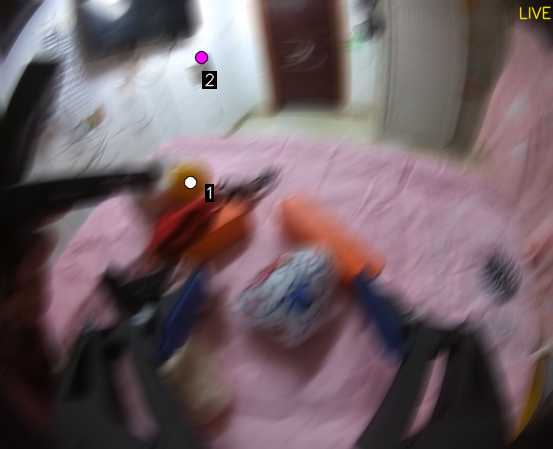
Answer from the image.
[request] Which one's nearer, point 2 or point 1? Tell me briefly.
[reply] In the comparison between point 2 and point 1, the closer to the camera is point 1.
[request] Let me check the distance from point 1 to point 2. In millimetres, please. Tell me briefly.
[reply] The distance from point 1 to point 2 is 1827 millimeters.
